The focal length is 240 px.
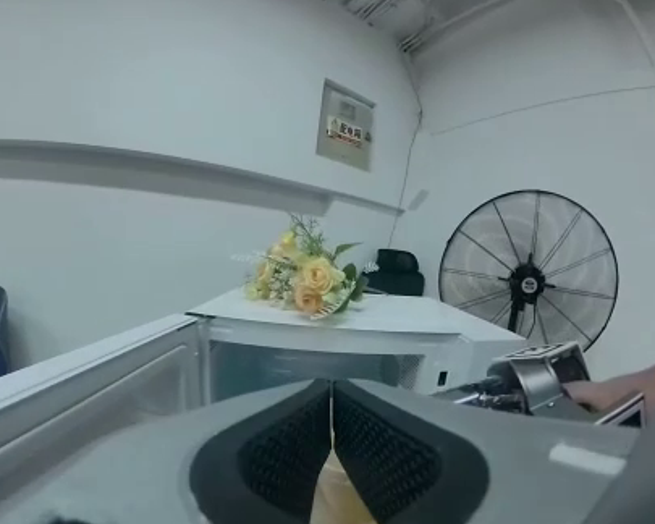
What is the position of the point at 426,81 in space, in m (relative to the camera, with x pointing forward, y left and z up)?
(1.703, -0.828, 1.525)

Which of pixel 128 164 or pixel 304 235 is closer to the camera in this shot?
pixel 304 235

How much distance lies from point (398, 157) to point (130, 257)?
186.7cm

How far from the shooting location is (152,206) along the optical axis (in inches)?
41.67

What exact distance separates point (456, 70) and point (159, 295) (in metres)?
2.52

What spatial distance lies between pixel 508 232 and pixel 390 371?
33.61 inches

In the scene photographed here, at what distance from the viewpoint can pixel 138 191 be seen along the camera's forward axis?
101.0 cm

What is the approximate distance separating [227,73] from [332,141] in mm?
725

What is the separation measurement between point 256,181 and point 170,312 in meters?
0.86

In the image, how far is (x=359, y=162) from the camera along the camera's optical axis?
1.57m

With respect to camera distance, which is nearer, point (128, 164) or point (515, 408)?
point (515, 408)

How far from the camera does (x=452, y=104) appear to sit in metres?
1.54

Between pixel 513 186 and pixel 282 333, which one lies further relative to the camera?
pixel 513 186

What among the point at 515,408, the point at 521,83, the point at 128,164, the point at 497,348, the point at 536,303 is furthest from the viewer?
the point at 521,83

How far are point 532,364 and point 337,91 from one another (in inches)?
69.84

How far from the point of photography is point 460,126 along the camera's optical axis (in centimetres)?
150.3

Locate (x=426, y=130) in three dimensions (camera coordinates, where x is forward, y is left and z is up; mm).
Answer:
(1736, -786, 1057)

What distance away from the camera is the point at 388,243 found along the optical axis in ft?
6.02

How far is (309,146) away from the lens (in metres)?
1.35

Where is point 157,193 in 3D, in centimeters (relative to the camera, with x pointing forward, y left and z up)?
(106.3, 85.3, 34.8)

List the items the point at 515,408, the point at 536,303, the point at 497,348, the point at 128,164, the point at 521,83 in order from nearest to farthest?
1. the point at 515,408
2. the point at 497,348
3. the point at 536,303
4. the point at 128,164
5. the point at 521,83

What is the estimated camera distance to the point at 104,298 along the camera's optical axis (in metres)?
0.96

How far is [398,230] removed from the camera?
1.86 metres
